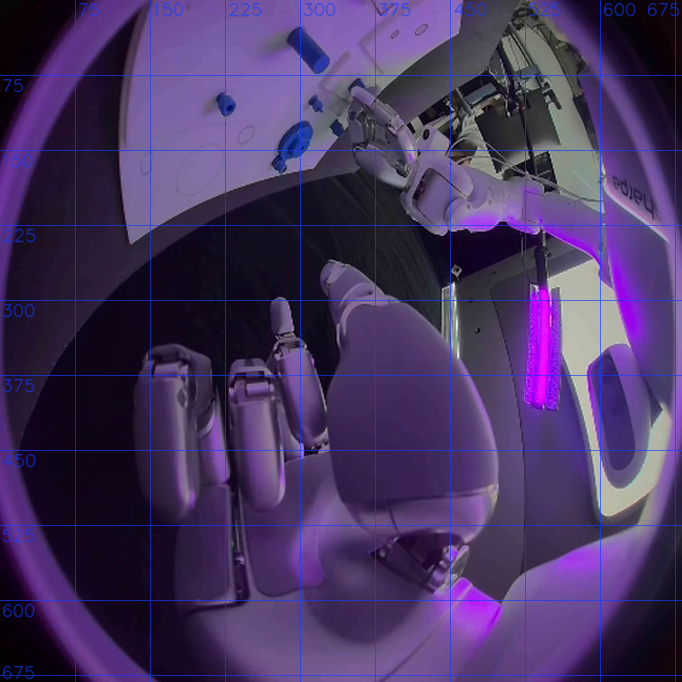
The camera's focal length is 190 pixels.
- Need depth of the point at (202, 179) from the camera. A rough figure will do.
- Looks like 17 cm.
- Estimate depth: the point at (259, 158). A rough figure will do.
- Approximately 22 cm.
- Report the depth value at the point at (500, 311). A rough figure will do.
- It's about 171 cm away.
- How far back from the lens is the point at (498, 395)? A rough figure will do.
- Roughly 131 cm from the viewpoint.
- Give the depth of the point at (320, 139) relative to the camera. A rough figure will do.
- Close to 29 cm.
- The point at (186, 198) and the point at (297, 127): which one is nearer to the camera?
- Closer: the point at (186, 198)
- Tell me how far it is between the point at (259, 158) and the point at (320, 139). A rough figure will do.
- About 14 cm.
